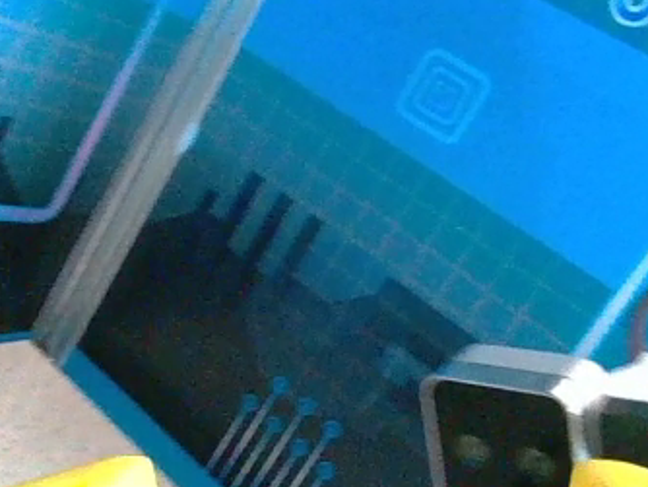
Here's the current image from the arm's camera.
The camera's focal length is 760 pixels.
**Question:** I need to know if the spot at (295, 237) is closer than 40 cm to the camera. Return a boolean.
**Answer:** false

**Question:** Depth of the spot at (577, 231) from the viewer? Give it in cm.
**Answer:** Roughly 67.5 cm from the viewpoint.

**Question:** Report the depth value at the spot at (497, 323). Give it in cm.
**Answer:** 70.8 cm.

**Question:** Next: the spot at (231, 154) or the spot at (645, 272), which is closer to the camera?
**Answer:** The closer one is the spot at (645, 272).

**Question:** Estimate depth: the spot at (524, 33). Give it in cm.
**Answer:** About 69.5 cm.

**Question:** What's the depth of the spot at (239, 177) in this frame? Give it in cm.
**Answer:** The spot at (239, 177) sits about 83.2 cm away.

